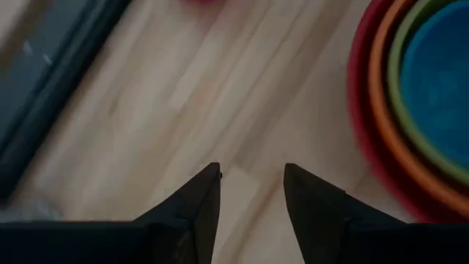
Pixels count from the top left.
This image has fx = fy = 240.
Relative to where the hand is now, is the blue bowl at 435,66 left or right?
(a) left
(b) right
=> (b)
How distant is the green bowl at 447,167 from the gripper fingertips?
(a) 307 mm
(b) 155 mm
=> (b)
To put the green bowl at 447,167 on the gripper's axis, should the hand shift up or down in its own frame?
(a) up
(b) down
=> (b)
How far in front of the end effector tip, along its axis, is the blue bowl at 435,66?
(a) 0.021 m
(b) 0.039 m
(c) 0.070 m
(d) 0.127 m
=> (d)
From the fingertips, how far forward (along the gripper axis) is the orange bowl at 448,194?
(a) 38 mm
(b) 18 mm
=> (a)
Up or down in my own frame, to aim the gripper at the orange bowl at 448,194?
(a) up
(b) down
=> (b)
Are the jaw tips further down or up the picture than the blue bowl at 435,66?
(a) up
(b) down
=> (b)
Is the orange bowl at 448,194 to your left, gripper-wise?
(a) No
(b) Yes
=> (a)
